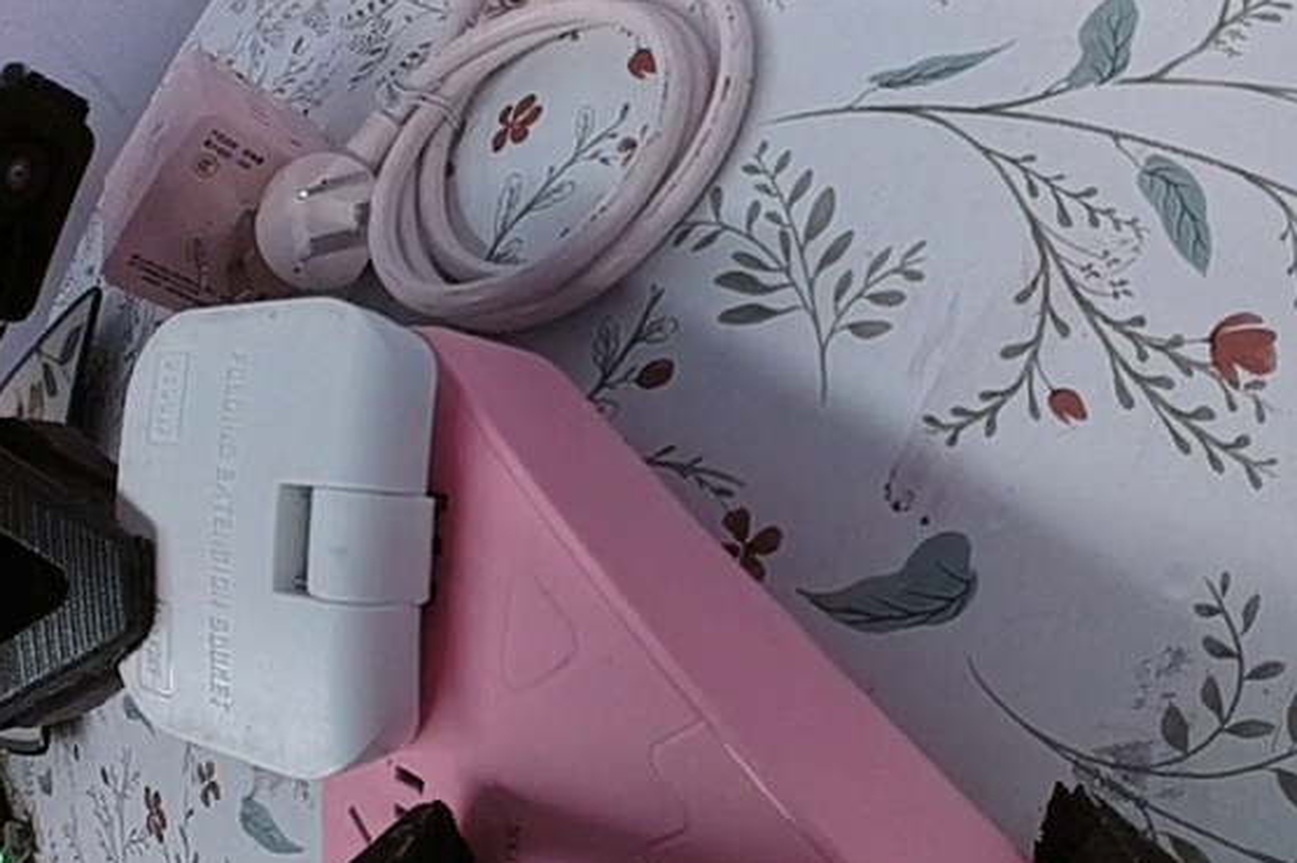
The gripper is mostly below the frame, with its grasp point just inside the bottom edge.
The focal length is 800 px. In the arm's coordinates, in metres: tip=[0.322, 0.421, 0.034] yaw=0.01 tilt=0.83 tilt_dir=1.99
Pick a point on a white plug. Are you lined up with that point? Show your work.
White plug: at (316, 206)
Where the gripper would land, going straight down: (752, 847)
Gap right in the image ≈ -0.116 m
Gap up in the image ≈ 0.133 m
Image right, in the arm's axes = (cos(yaw), sin(yaw)) = (cos(0.01), sin(0.01)) = (1.000, 0.010)
Image up, in the arm's axes = (-sin(yaw), cos(yaw)) = (-0.010, 1.000)
Move = gap right × image right + gap up × image up = -0.116 × (1.000, 0.010) + 0.133 × (-0.010, 1.000) = (-0.117, 0.132) m
Target = tip + move = (0.322, 0.421) + (-0.117, 0.132) = (0.205, 0.553) m
Distance to move = √((-0.117)² + 0.132²) = 0.176 m
Lined up (within 0.02 m)? 0.176 ≥ 0.02, so no
